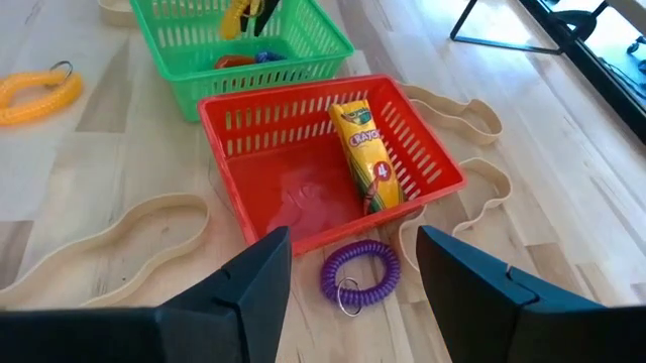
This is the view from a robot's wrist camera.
lateral gap from the jaws to the red basket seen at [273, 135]: Left by 5.5cm.
lateral move to align with the yellow packet: Right by 1.6cm.
